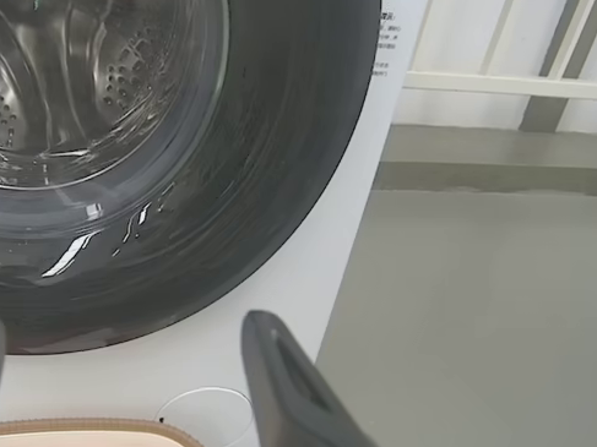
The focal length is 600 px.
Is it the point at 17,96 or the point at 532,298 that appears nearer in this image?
the point at 17,96

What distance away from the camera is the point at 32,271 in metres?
0.453

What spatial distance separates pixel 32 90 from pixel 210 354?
30.2 cm

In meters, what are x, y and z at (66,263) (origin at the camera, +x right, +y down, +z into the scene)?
(-0.186, 0.033, 0.465)

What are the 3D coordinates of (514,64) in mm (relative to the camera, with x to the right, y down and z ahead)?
(517, -391, 1731)

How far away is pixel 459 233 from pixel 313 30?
40.73 inches

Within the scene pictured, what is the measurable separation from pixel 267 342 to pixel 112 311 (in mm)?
414

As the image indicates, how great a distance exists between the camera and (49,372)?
0.532 metres

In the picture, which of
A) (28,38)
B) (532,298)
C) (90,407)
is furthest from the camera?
(532,298)

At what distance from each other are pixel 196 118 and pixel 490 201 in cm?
122.4

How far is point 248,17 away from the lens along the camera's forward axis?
42.6 cm

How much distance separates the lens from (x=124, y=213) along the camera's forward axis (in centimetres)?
49.5

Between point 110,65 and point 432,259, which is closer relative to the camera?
point 110,65

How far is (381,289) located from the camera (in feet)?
3.712

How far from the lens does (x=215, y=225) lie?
48.0 cm

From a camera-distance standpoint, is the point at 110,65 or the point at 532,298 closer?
the point at 110,65

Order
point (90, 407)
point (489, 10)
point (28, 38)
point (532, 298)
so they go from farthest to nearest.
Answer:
1. point (489, 10)
2. point (532, 298)
3. point (90, 407)
4. point (28, 38)

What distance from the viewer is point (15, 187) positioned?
480mm

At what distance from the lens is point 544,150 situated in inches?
70.15

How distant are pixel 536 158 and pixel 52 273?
58.32 inches

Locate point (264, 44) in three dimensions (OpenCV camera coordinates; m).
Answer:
(-0.024, -0.122, 0.433)

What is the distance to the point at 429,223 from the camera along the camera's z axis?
141.9 centimetres

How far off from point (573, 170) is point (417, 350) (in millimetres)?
907
